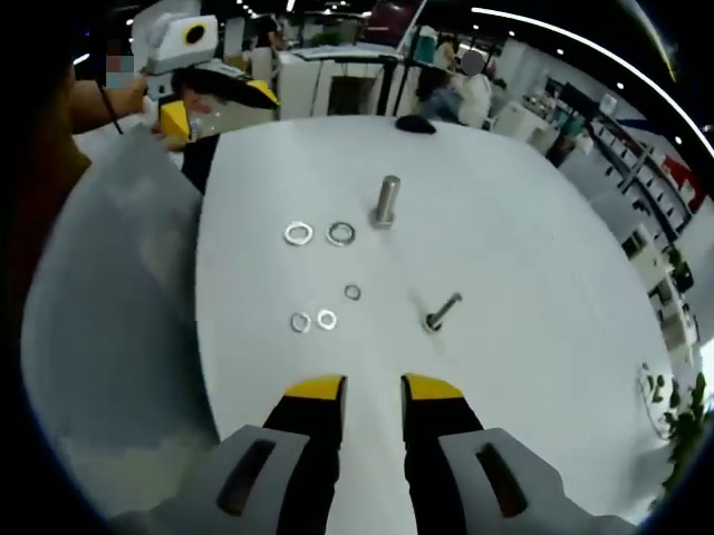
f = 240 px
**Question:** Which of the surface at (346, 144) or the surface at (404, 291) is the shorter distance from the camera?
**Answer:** the surface at (404, 291)

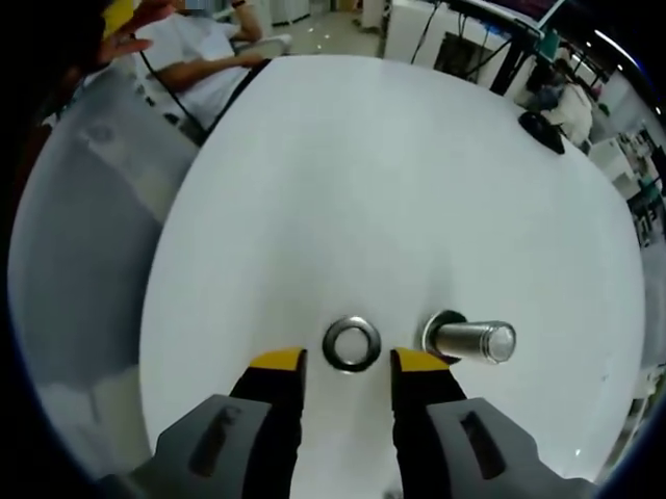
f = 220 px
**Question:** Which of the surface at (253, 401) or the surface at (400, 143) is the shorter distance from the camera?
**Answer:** the surface at (253, 401)

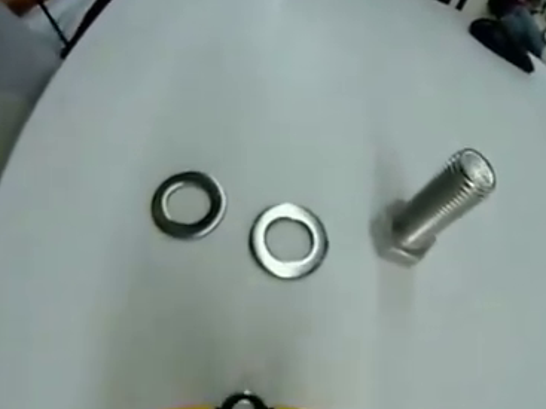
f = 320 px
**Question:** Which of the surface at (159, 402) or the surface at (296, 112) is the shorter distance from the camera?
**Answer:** the surface at (159, 402)

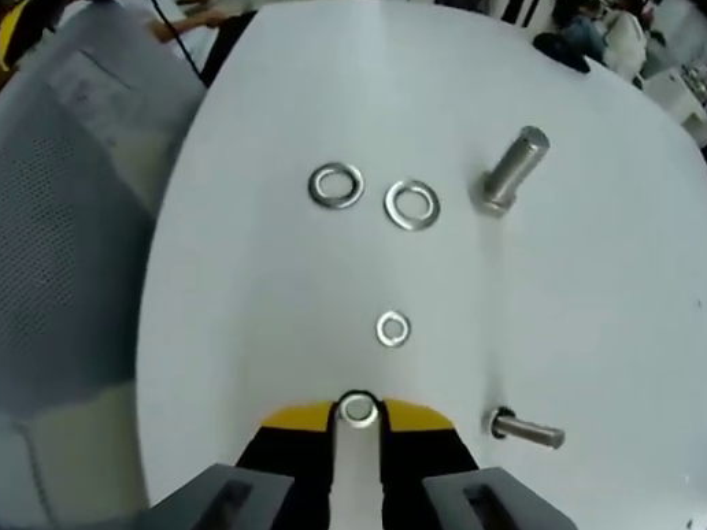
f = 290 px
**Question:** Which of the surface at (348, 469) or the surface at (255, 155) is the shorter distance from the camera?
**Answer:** the surface at (348, 469)

